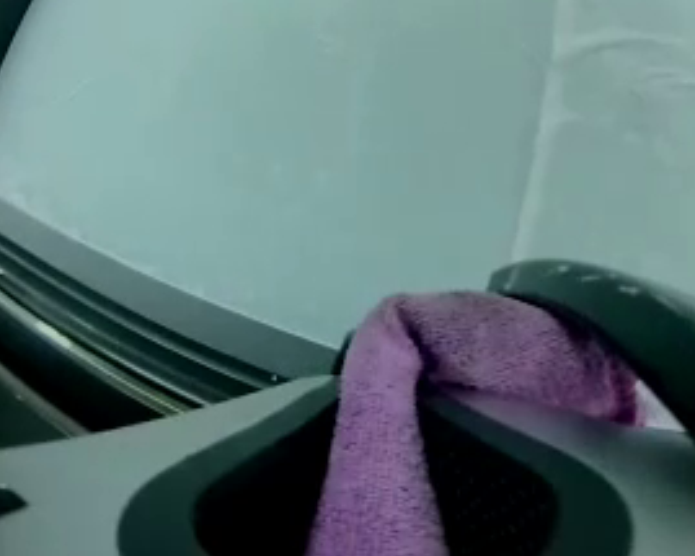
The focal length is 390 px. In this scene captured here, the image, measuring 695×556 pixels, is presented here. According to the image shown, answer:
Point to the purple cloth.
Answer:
[404,471]

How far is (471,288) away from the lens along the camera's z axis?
0.606 ft

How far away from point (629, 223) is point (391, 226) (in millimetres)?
124

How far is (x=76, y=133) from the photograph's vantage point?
0.735 feet

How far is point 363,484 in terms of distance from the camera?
3.54 inches

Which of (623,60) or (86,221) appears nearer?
(623,60)

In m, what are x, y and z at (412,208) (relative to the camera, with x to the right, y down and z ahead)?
(0.032, -0.034, 0.188)

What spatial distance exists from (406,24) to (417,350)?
174 mm

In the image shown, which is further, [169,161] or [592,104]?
[169,161]

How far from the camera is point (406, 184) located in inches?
7.37

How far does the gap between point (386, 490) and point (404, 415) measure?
1.8 centimetres

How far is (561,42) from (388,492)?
0.220m

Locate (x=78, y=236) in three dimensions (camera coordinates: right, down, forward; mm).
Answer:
(-169, -19, 226)

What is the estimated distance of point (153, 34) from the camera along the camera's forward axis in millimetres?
211

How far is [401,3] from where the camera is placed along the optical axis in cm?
18.1

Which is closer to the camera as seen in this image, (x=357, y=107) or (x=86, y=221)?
(x=357, y=107)

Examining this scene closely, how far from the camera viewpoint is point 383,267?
0.630 feet

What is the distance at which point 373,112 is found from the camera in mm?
188
